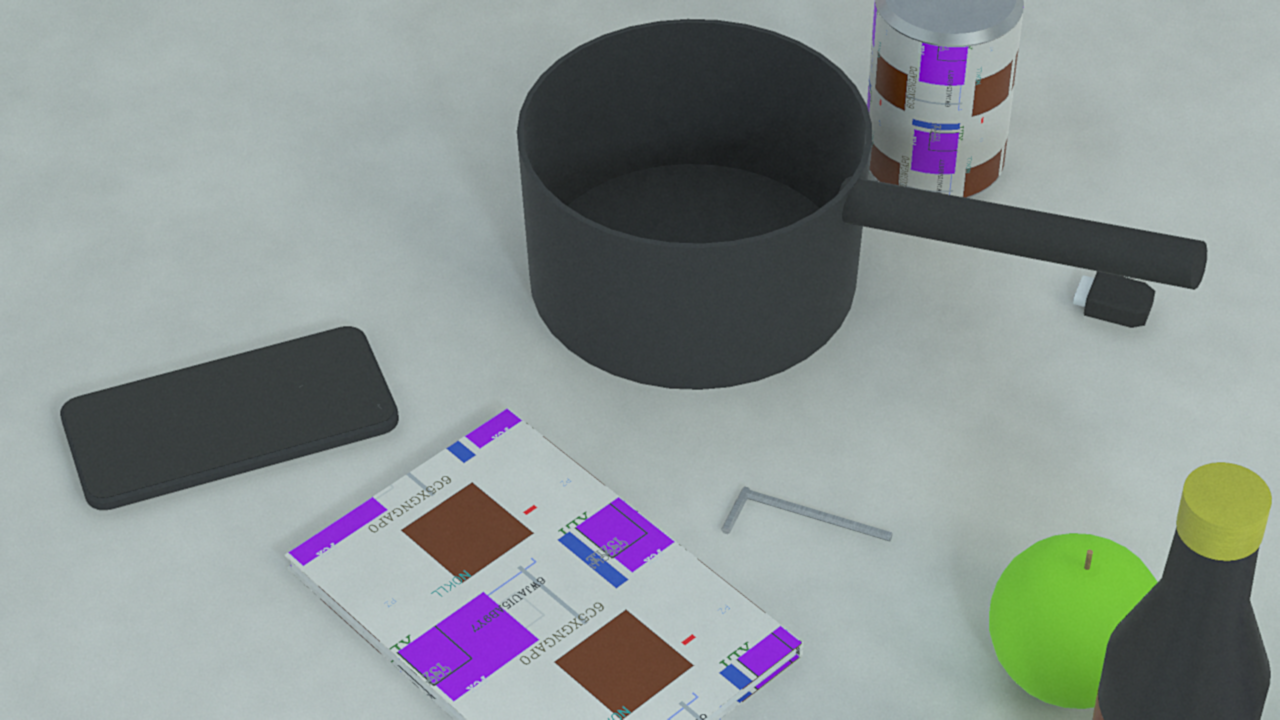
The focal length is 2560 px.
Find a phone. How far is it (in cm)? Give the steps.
Position in the image: (227, 417)
Endpoints: (73, 458), (382, 373)
Span in the image = √((382 − 73)² + (458 − 373)²) = 320 px
Actual span ≈ 15.0 cm
Depth = focal length × actual span ÷ span in the image = 2560 × 15.0 ÷ 320 = 120.0 cm
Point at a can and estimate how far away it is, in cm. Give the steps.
Position in the image: (942, 92)
Endpoints: (868, 89), (1011, 100)
Span in the image = √((1011 − 868)² + (100 − 89)²) = 143 px
Actual span ≈ 7.2 cm
Depth = focal length × actual span ÷ span in the image = 2560 × 7.2 ÷ 143 = 128.9 cm
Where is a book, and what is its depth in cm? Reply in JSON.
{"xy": [538, 592], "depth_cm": 113.0}
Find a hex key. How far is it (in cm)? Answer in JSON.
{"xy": [800, 511], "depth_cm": 117.1}
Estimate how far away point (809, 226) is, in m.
1.177
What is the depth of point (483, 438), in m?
1.196
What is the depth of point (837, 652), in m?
1.117
